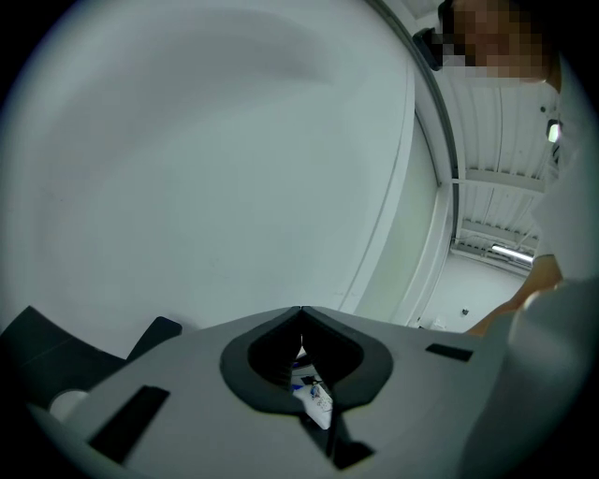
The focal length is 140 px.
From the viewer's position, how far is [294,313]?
94 millimetres

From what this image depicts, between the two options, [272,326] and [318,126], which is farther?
[318,126]

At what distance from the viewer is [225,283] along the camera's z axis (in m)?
0.199

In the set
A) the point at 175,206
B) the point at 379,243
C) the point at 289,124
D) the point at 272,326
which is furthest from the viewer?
the point at 379,243

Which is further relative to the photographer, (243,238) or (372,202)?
(372,202)

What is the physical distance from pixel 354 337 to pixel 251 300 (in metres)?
0.208

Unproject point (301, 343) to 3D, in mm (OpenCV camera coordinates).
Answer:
(1, 84, 98)

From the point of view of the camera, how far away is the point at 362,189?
0.303m

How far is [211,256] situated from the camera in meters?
0.181

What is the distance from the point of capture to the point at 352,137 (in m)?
0.255

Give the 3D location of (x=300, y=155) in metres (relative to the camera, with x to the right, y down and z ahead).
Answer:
(0.001, -0.137, 0.212)

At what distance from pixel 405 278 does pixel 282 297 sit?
4.985 feet

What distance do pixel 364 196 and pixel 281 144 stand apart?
8.73 inches

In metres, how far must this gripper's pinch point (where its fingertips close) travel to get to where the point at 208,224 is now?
0.162

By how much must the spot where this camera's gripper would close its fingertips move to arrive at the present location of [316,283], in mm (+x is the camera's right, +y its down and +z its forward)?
(28, 42, 183)

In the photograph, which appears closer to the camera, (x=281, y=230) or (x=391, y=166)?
(x=281, y=230)

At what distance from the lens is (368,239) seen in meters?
0.354

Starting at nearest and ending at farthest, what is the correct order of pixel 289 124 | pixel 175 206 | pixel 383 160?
pixel 175 206 < pixel 289 124 < pixel 383 160

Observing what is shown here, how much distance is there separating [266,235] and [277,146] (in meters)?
0.138

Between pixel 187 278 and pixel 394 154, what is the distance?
0.584 meters

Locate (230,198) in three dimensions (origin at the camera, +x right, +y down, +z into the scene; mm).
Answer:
(-94, -55, 177)

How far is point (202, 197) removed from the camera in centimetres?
15.9

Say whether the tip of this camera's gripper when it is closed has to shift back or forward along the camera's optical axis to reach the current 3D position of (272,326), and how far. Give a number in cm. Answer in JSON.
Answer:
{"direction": "back", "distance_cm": 3.3}

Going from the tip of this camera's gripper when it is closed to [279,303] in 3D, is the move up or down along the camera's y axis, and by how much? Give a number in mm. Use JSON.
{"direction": "down", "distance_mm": 71}

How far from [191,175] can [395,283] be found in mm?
1421

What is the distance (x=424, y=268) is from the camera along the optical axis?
1.402 meters

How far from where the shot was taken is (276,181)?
0.204m
